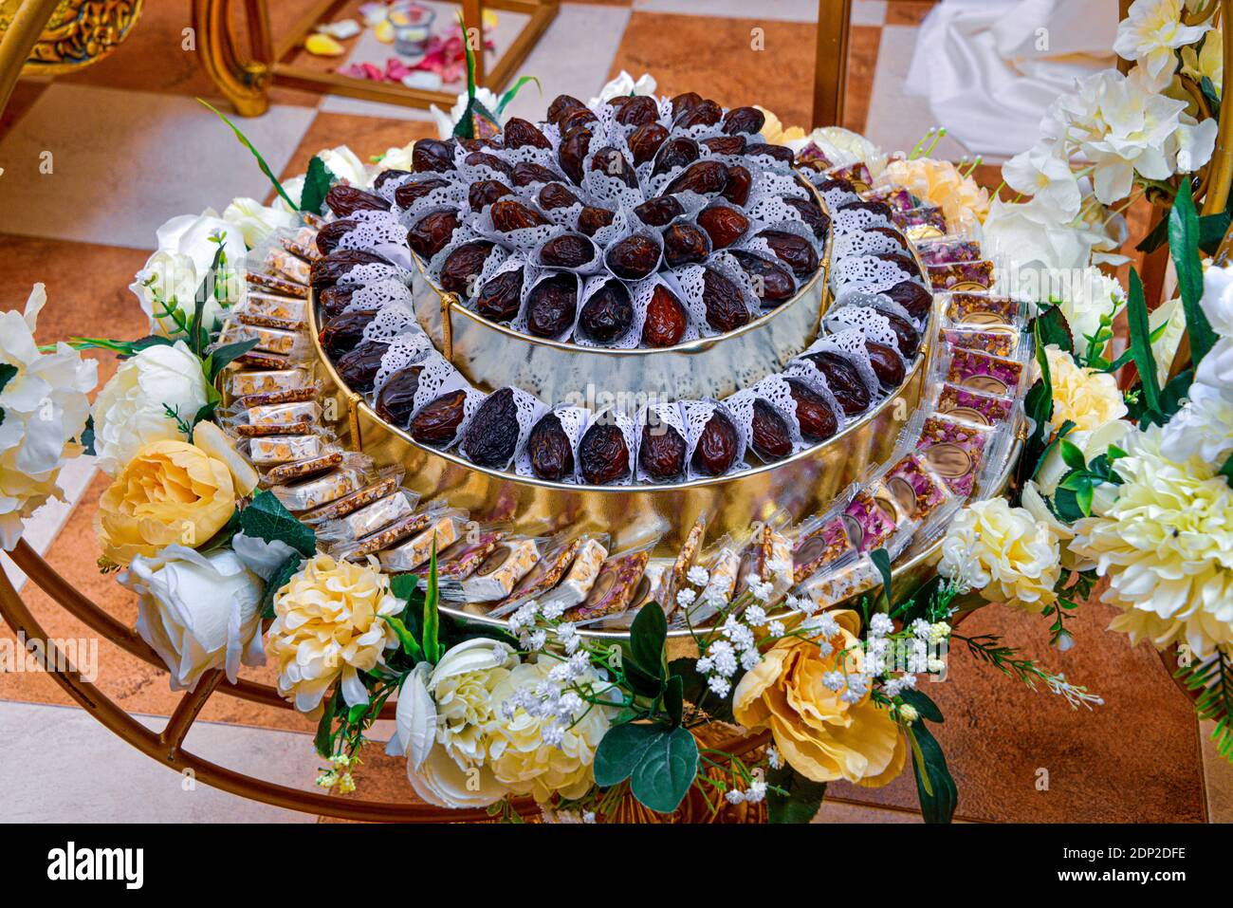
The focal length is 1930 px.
width of the cream carnation at 331,629 in scene (cm): 7.5
breadth of the dried date at 493,431 (cm): 2.5
the cream carnation at 331,629 distance from lens (cm): 91.0
the yellow rose at 821,711 longest dimension (cm): 8.4
measured distance the dried date at 493,431 to the cream carnation at 331,629 (cm): 13.8
